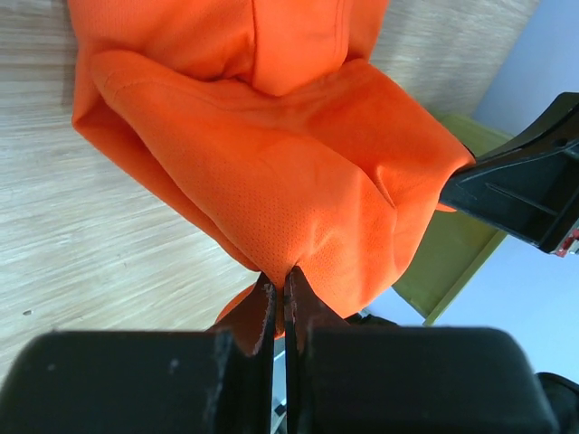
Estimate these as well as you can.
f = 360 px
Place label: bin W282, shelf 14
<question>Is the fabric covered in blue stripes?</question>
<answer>No, it's plain orange.</answer>
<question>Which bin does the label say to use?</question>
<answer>The label says bin W282.</answer>
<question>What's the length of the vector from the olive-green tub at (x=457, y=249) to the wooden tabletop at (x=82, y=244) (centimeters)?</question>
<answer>38.1 centimetres</answer>
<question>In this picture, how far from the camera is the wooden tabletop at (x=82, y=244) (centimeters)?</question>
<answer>20.6 centimetres</answer>
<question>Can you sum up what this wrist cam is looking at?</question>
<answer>A bright orange piece of fabric is pinched in the black gripper at the bottom, with another black gripper-like part touching it on the right. It lies over a pale wood-grain surface. Part of a green object and a light bluish area show behind it on the right.</answer>
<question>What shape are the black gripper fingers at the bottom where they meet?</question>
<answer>They taper to narrow tips that come together.</answer>
